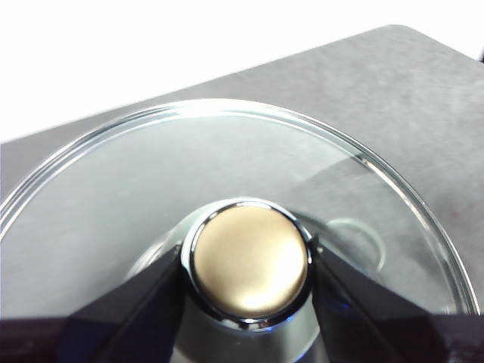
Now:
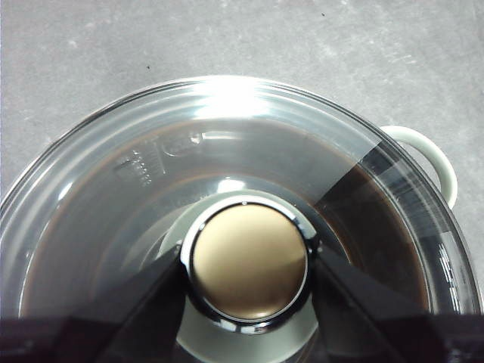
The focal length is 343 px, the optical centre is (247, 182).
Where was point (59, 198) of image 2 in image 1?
hidden
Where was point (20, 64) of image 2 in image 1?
[82, 213]
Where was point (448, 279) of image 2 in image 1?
hidden
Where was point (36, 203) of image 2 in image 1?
hidden
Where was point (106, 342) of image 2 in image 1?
on the gripper
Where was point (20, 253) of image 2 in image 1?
hidden
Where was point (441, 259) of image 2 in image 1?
hidden
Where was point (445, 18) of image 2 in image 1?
[377, 144]
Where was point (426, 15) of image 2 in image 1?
[363, 144]
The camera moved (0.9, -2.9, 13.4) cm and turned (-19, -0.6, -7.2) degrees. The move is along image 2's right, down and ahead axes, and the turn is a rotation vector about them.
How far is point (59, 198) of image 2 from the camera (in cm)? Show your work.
Match in image 1: hidden, so can't triangulate
Depth: about 18.6 cm
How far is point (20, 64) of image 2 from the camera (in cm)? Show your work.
Match in image 1: (82, 213)
Lens distortion: small
With the camera's turn undone = (82, 213) rotated by (19, 0.6, 7.2) degrees = (85, 76)
Shift in x = 85 - 20 = 65 px
Pixels from centre = 85 - 247 = -162 px
Depth = (focal length * move right - pixels from centre * move ahead) / shift = (343 * 0.9 - (-162) * 13.4) / 65 = (308.7 - (-2170.8)) / 65 = 2479.5 / 65 = 38.1 cm
